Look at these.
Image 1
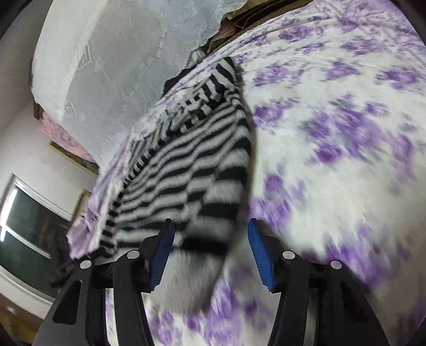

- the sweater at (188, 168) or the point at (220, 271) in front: The point at (220, 271)
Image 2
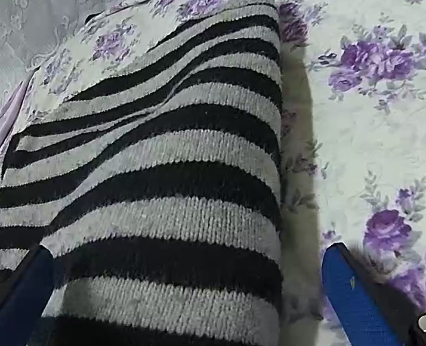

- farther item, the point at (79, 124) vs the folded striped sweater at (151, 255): The point at (79, 124)
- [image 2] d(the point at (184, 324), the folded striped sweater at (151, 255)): 1 inch
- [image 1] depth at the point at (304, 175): 4 inches
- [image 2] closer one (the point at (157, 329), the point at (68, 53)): The point at (157, 329)
